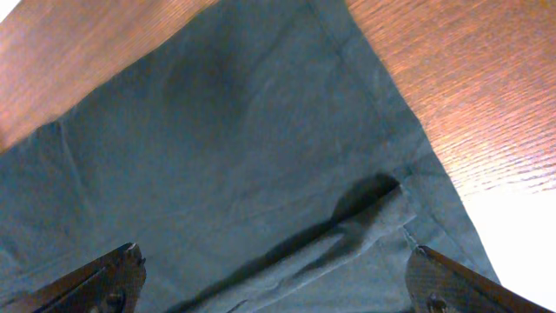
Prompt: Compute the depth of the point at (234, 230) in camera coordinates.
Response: 28.2 cm

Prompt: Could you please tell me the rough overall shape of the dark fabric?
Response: Roughly rectangular

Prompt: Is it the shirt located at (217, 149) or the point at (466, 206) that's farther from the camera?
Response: The shirt located at (217, 149)

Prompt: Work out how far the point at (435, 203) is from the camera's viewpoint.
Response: 23.0 cm

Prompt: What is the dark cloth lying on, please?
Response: A wooden surface

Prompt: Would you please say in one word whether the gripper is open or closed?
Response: Open

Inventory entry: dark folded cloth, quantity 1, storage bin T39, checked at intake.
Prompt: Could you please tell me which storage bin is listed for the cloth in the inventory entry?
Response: T39

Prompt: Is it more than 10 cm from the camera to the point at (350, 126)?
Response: Yes

